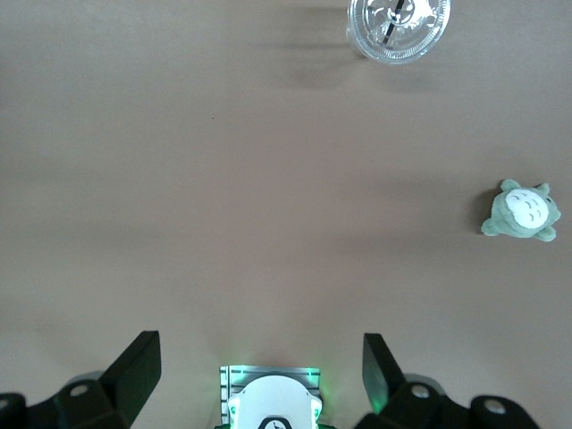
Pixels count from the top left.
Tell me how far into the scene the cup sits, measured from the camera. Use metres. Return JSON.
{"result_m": 0.351}
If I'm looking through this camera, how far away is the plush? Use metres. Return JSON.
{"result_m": 0.506}
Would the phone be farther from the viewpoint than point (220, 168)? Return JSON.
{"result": null}
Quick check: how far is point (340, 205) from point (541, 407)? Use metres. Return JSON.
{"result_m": 0.629}
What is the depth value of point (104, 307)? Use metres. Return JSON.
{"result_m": 0.621}
